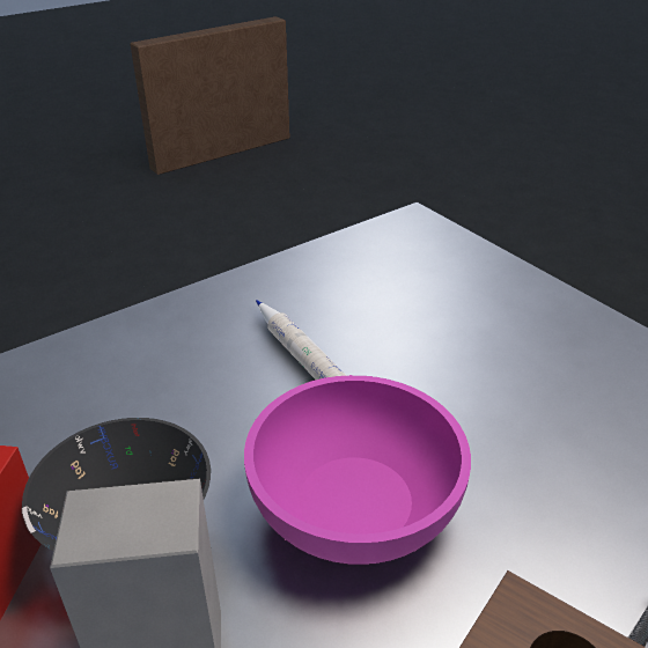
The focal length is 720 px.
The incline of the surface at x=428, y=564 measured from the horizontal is 0 deg.
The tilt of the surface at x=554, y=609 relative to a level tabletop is 0 deg.
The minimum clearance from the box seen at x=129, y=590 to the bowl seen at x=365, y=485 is 36mm.
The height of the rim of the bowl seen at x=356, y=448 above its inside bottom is 41mm.
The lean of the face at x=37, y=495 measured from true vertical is 27 deg.
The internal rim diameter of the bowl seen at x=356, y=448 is 109mm.
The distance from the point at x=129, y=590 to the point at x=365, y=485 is 169mm.
